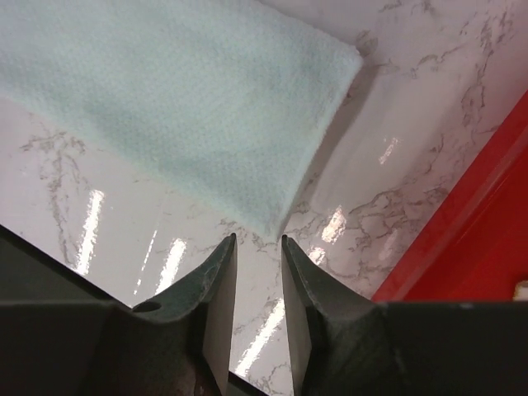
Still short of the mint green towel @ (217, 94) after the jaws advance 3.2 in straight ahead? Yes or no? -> Yes.
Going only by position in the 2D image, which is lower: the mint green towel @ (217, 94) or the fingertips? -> The fingertips are lower in the 2D image.
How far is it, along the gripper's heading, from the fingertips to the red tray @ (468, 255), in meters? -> Approx. 0.018 m.
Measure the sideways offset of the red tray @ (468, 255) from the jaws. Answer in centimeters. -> 12.7 cm right.
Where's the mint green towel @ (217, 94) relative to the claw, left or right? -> My answer: left.
